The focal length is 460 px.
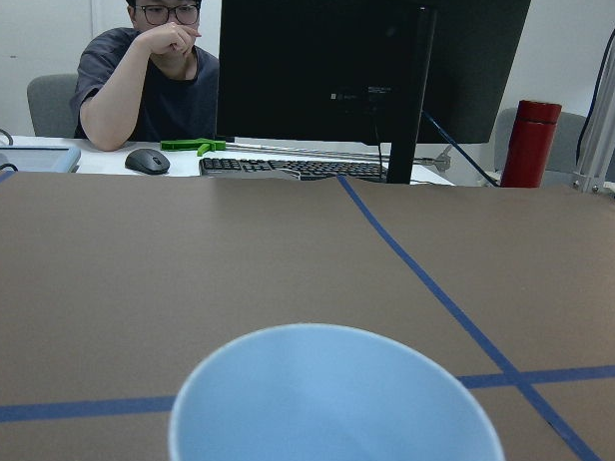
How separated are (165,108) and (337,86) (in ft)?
2.025

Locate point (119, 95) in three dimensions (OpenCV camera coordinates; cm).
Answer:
(-41.7, -30.0, 101.5)

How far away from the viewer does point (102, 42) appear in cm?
113.4

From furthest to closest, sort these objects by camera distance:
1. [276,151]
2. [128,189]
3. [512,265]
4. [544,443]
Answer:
[276,151]
[128,189]
[512,265]
[544,443]

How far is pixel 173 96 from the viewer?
1.160 meters

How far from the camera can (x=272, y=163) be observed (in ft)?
3.348

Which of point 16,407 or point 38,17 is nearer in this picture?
point 16,407

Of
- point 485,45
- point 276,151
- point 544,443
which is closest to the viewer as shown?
point 544,443

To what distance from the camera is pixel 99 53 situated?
3.633 feet

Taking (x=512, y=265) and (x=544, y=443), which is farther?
(x=512, y=265)

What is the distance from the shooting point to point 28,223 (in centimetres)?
40.4

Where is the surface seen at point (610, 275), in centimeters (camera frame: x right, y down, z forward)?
(27.1, 4.1, 41.1)

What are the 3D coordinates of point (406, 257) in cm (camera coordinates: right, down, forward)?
(8.8, 2.4, 40.8)

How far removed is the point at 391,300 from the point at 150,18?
0.973 metres

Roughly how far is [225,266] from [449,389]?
25.3cm

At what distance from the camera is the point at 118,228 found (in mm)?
413

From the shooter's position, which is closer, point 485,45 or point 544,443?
point 544,443

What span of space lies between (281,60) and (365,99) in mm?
152

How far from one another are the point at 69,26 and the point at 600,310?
2.342 m

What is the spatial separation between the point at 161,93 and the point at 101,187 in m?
0.715

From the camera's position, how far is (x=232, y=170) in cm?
94.6

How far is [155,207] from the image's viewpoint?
47.0 cm

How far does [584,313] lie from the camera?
1.124 feet
